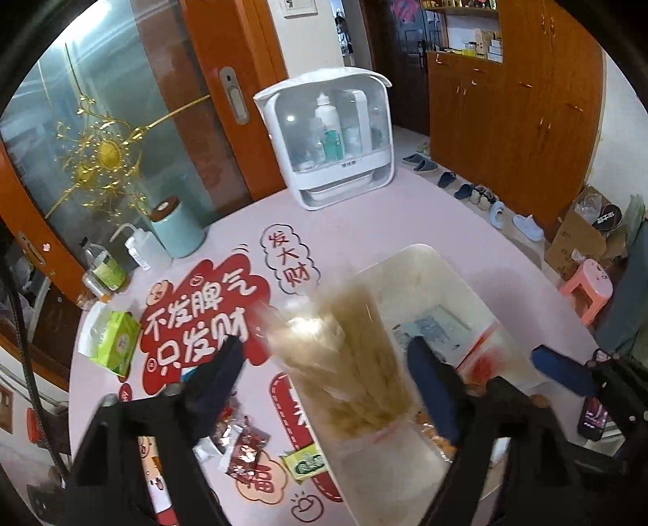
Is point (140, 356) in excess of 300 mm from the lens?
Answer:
Yep.
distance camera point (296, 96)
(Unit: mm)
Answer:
Maybe 395 mm.
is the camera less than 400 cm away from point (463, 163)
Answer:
Yep.
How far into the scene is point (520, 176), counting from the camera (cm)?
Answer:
I'd estimate 121.3 cm.
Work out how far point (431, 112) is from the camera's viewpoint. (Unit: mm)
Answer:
I'd say 1654 mm.
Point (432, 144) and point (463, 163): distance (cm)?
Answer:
36.8 cm
